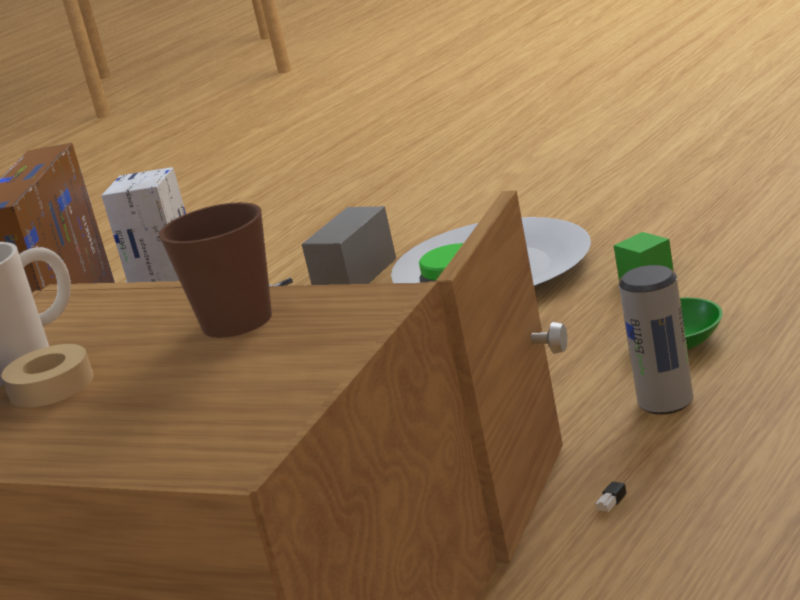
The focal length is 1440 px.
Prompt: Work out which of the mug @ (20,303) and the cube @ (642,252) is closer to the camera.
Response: mug

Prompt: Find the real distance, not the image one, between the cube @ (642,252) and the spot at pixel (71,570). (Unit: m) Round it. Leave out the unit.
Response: 0.9

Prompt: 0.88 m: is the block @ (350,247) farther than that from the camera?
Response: yes

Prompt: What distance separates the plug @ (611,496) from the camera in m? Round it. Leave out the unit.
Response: 1.2

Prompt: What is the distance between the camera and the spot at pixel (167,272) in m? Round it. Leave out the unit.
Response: 1.7

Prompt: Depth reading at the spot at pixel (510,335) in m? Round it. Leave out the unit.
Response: 1.2

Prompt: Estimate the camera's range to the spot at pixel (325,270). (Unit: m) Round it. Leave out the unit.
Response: 1.8

